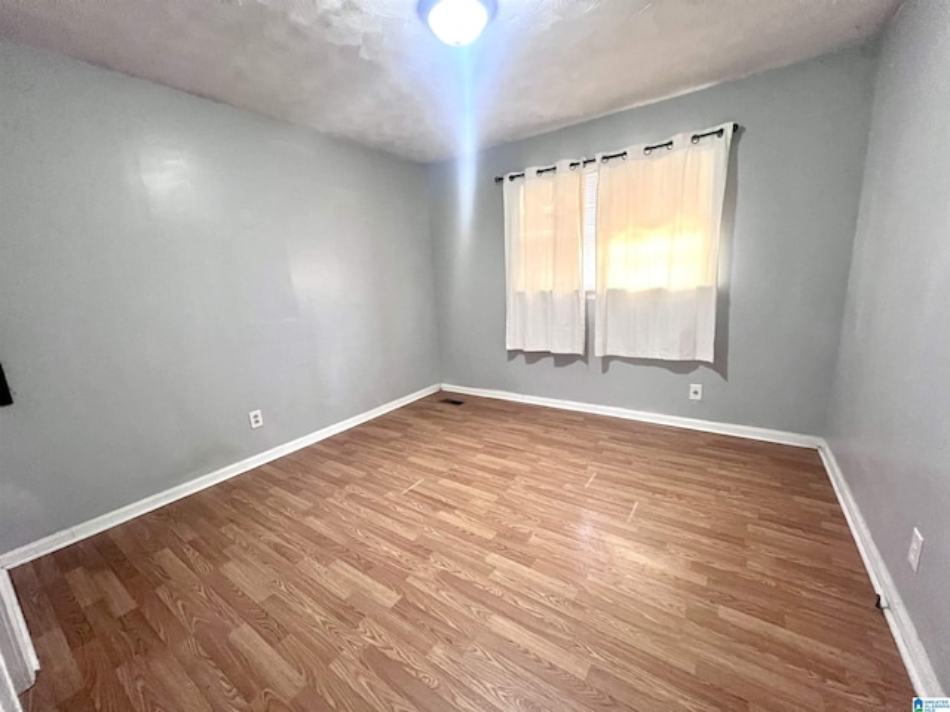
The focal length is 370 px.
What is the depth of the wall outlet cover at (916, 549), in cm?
114.9
